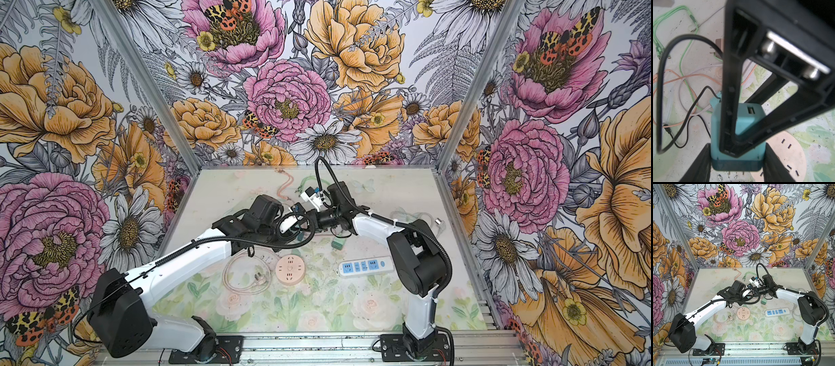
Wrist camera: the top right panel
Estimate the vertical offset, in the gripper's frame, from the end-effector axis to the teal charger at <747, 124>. up: 1.2 inches
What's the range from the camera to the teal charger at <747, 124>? 3.0 inches
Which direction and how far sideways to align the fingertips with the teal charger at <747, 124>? right: 0.3 inches
